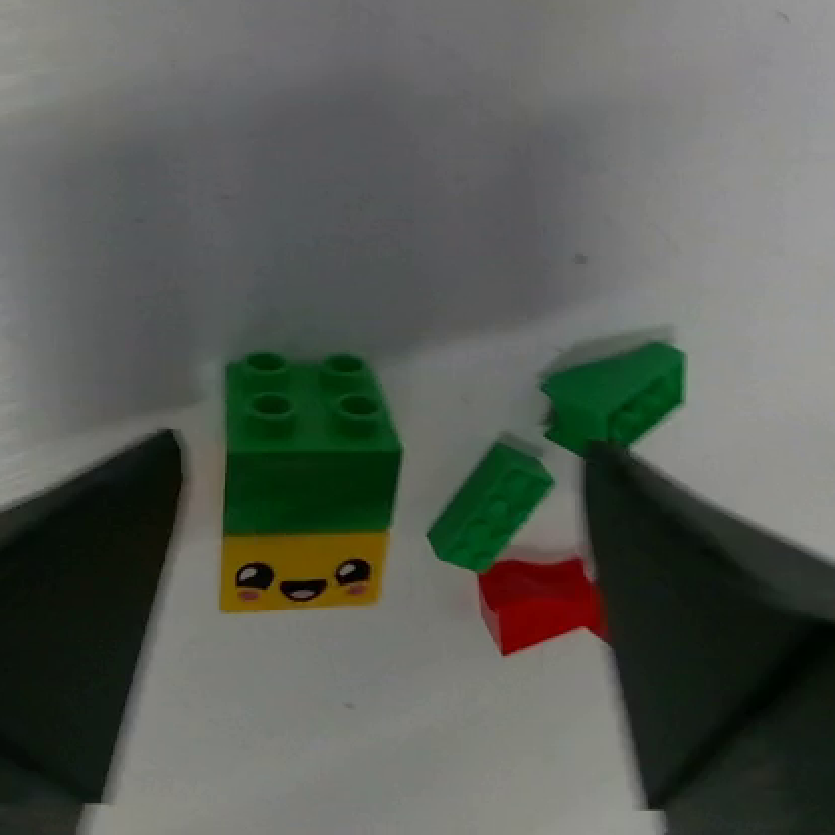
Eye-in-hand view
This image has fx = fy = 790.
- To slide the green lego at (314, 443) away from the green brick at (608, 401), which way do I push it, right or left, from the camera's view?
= left
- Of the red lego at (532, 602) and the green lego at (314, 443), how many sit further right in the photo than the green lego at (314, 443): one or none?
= one
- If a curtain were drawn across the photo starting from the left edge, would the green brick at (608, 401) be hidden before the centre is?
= no
